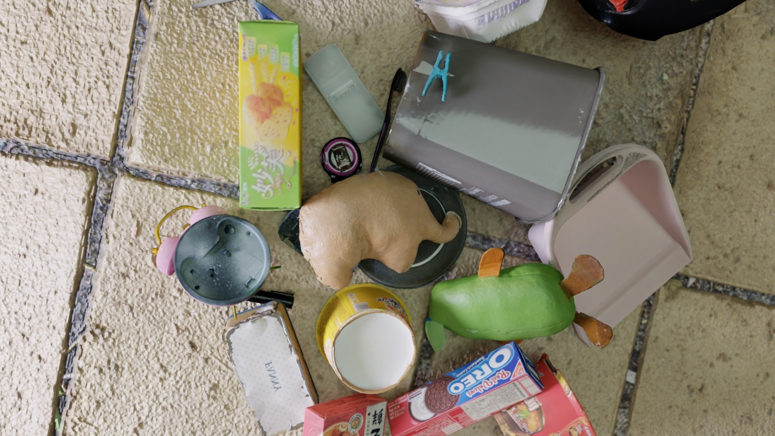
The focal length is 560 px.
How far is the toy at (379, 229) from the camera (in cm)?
72.5
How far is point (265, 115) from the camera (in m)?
0.650
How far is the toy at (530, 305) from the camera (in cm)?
74.3
